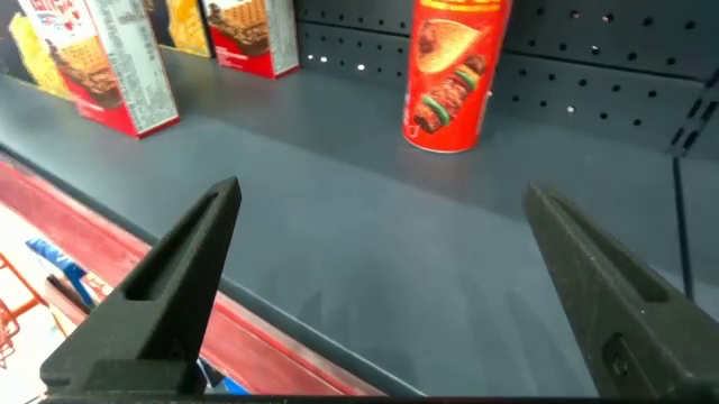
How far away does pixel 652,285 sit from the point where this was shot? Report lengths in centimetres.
approximately 8.2 centimeters
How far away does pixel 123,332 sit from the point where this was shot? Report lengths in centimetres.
approximately 6.8 centimeters
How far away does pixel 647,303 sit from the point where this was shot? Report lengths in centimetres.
approximately 7.6 centimeters
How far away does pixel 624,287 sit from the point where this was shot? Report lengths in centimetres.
approximately 8.1 centimeters
